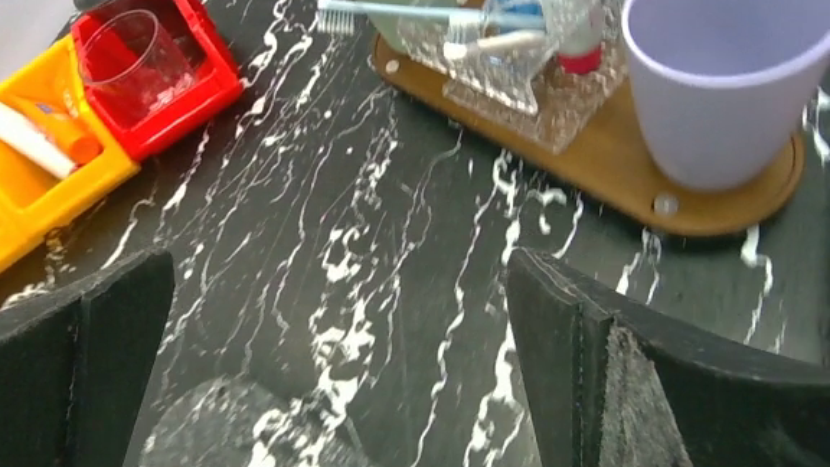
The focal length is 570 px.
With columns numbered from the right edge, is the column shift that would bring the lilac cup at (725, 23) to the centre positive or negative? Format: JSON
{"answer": "positive"}
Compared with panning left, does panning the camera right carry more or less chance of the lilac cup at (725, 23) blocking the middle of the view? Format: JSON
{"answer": "more"}
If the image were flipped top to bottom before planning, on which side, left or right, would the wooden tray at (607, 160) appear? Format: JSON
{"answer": "right"}
